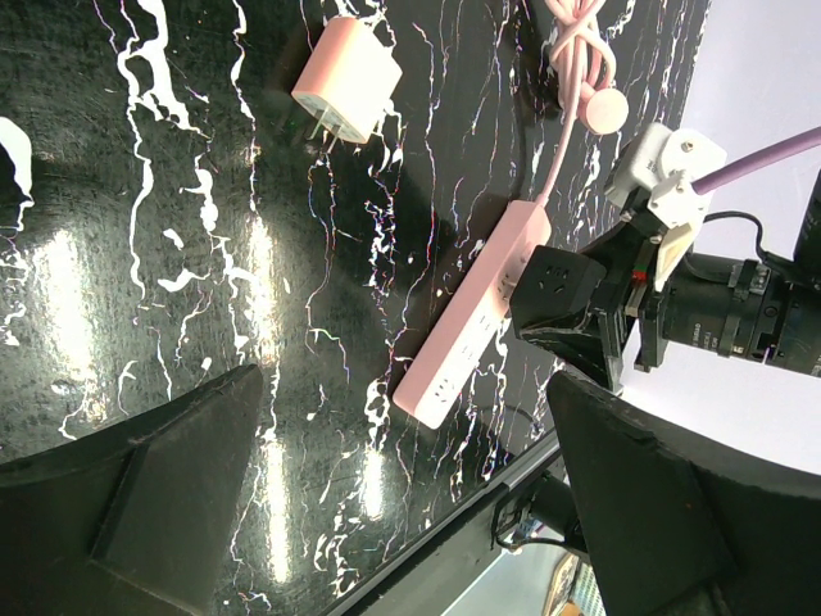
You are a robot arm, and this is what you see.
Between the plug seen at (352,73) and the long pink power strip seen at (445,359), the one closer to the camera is the plug.
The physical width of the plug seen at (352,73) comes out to 43 mm.
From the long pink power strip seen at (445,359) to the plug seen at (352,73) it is 213 mm.
